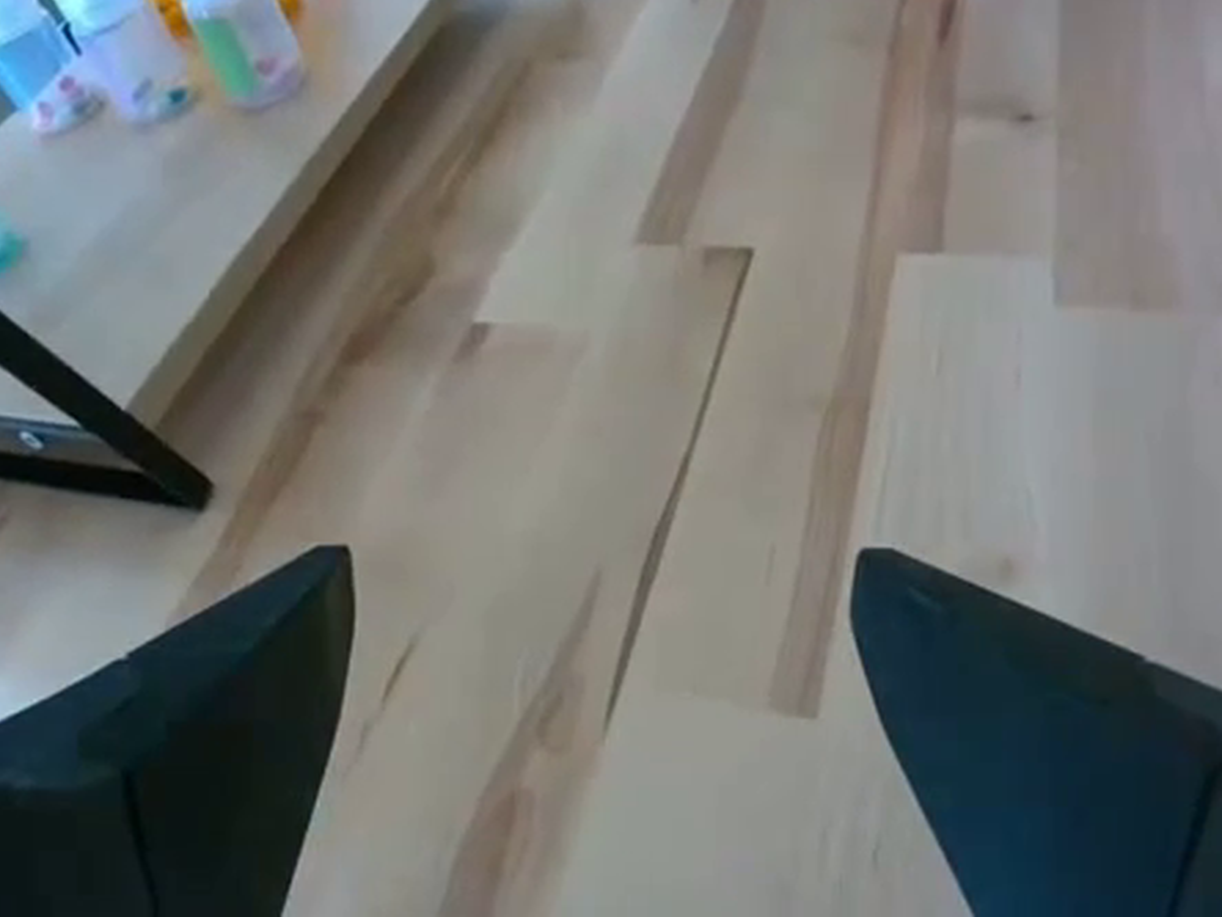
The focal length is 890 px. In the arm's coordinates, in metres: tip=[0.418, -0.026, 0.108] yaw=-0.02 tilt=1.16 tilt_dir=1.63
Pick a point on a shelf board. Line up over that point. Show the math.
Shelf board: at (161, 224)
Spot straight below the gripper: (668, 874)
Gap right in the image ~ -0.150 m
Gap up in the image ~ 0.211 m
Image right, in the arm's axes = (cos(yaw), sin(yaw)) = (cos(-0.02), sin(-0.02)) = (1.000, -0.020)
Image up, in the arm's axes = (-sin(yaw), cos(yaw)) = (0.020, 1.000)
Move = gap right * image right + gap up * image up = -0.150 * (1.000, -0.020) + 0.211 * (0.020, 1.000) = (-0.146, 0.214) m
New position = tip + move = (0.418, -0.026) + (-0.146, 0.214) = (0.272, 0.188) m
Length of the move = sqrt((-0.146)**2 + 0.214**2) = 0.259 m
Lined up before moving (within 0.02 m)? 0.259 >= 0.02, so no
